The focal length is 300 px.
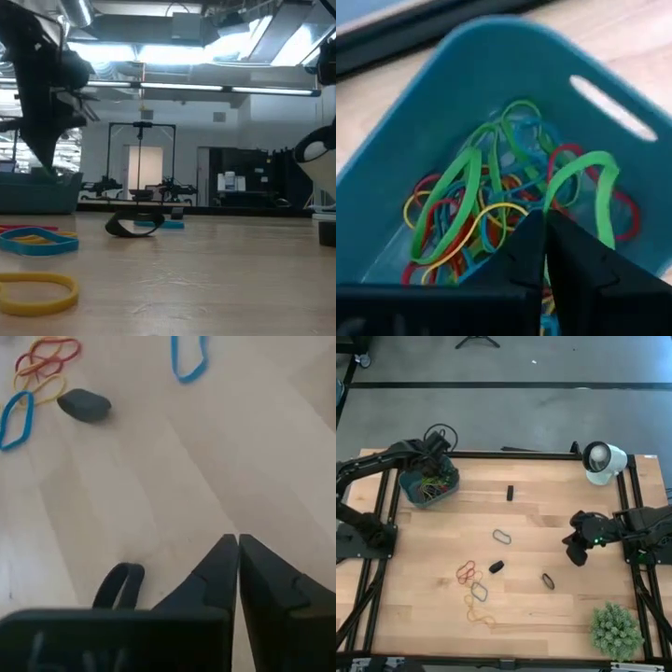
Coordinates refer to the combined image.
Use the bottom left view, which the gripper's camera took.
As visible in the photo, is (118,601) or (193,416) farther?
(193,416)

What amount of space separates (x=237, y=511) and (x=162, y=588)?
0.257 ft

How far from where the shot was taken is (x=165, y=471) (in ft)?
0.812

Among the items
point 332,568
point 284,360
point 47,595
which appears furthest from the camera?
point 47,595

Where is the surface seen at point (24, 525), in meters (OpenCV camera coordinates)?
(-0.134, 0.020, 0.305)

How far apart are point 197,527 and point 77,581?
11.2 cm

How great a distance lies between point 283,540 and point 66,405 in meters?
0.229

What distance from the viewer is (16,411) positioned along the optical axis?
0.356 meters

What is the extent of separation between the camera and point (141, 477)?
257 mm

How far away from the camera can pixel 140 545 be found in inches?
9.51

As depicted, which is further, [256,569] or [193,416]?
[193,416]

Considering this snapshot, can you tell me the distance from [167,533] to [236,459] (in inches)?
3.00

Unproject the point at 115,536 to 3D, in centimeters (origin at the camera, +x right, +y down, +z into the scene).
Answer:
(-4.2, 2.6, 25.5)

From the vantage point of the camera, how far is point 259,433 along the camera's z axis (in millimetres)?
219

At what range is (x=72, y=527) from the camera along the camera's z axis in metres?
0.278

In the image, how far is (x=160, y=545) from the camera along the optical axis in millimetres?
233

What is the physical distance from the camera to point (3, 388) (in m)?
0.378

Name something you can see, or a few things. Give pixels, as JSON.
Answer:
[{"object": "dark band", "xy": [117, 587]}]
